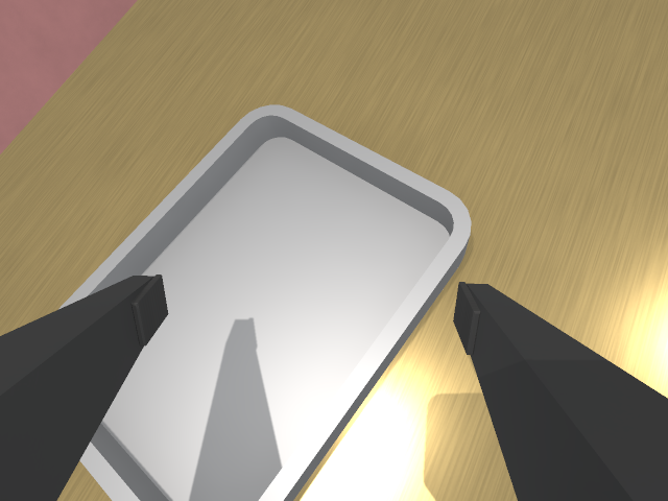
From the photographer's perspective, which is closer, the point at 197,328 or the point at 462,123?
the point at 197,328

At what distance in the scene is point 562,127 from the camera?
0.205 m

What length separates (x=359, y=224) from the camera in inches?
7.78

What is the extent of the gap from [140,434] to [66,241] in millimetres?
112

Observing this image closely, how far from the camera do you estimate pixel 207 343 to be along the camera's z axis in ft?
0.610

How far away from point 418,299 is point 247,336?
74 millimetres

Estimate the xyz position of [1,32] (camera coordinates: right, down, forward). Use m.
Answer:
(-0.387, -0.254, 0.505)

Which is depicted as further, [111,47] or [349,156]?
[111,47]

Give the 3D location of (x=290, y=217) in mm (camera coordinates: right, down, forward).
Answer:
(-21, -16, 205)

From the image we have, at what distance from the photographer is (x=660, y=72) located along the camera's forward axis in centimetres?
20.8

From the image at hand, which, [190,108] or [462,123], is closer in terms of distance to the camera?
[462,123]

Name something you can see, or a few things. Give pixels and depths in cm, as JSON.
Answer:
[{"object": "tray", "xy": [268, 310], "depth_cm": 18.8}]

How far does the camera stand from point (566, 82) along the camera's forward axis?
215mm

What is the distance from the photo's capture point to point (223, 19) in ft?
0.912

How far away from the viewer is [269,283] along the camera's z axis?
19.3cm

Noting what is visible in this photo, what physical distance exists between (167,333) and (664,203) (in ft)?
0.720

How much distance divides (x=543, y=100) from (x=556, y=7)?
0.216ft

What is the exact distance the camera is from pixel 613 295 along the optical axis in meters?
0.170
